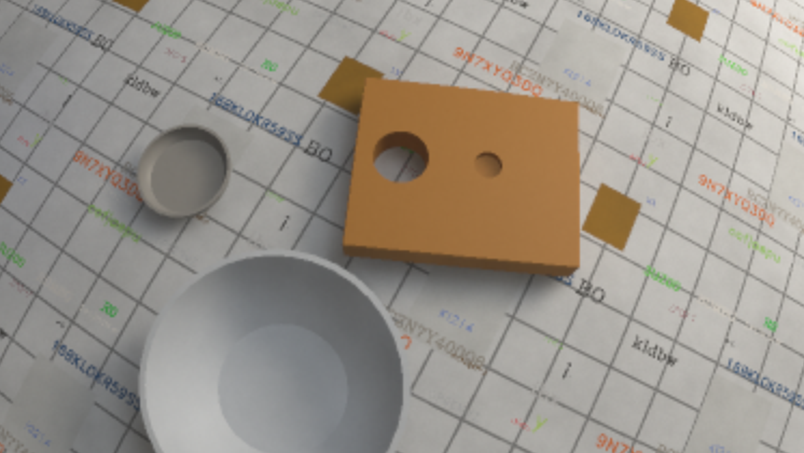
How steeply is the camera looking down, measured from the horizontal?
72°.
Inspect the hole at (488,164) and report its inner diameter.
1.4 centimetres.
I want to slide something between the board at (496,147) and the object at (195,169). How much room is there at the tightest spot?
6.4 centimetres.
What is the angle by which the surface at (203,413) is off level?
42°.
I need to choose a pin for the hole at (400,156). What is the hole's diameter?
2.8 centimetres.
